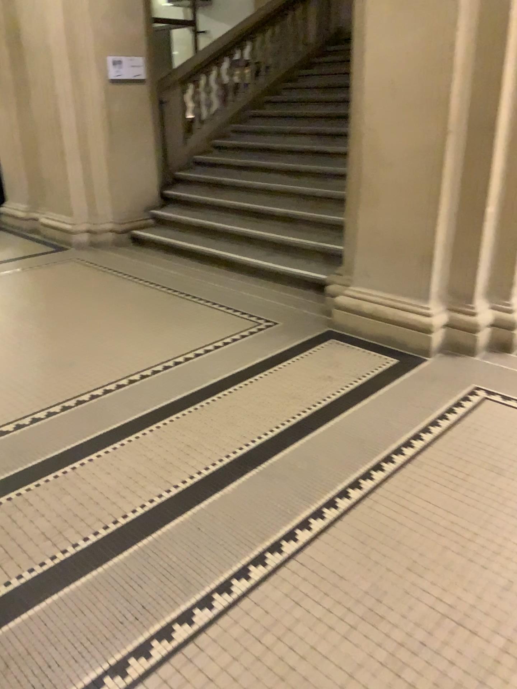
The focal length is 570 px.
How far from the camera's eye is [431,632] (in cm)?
165

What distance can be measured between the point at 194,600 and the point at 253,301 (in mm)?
2862

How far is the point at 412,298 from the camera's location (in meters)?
3.49

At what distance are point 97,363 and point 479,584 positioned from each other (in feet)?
7.78

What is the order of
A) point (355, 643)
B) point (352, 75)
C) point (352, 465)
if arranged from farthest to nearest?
point (352, 75)
point (352, 465)
point (355, 643)

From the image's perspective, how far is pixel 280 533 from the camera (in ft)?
6.71

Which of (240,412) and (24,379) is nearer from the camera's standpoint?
(240,412)

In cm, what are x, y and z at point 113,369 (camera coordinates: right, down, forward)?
(-84, 18, 332)

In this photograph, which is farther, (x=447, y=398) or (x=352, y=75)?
(x=352, y=75)

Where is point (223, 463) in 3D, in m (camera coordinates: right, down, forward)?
(-0.15, 0.54, 2.45)

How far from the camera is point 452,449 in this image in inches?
98.7

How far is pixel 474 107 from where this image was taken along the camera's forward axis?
3.06m

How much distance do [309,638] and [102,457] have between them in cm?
124

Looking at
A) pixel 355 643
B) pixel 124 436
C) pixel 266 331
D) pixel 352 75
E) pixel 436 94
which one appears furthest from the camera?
pixel 266 331

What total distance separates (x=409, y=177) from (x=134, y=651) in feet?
8.90

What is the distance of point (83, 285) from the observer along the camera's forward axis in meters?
4.82

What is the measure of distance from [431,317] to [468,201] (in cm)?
69

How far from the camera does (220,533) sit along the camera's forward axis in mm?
2041

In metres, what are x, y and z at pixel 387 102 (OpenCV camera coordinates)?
(0.73, -1.31, 3.19)

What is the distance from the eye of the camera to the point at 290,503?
2189 mm

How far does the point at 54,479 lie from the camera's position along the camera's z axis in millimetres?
2361

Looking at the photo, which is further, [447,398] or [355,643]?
[447,398]

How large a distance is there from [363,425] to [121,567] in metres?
1.30
